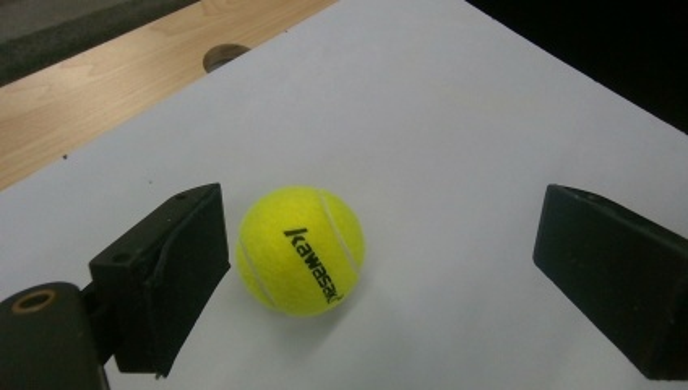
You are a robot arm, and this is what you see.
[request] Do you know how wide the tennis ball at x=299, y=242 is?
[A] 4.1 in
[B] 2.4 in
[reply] B
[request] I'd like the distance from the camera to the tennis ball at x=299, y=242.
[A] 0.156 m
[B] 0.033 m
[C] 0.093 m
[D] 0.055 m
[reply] A
